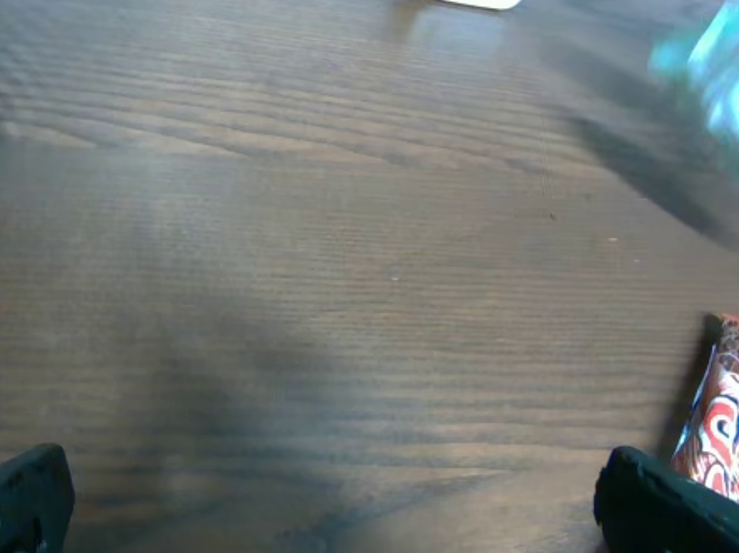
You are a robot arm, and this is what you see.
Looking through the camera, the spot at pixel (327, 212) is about twenty-nine centimetres away.
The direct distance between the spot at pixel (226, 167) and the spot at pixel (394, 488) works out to eighteen centimetres.
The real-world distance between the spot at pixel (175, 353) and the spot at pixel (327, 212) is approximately eleven centimetres.
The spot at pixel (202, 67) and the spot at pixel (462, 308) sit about twenty-two centimetres from each other.
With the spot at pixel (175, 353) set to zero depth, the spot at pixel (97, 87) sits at eight centimetres.
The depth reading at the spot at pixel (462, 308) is twenty-seven centimetres.
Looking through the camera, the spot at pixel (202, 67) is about thirty-three centimetres away.
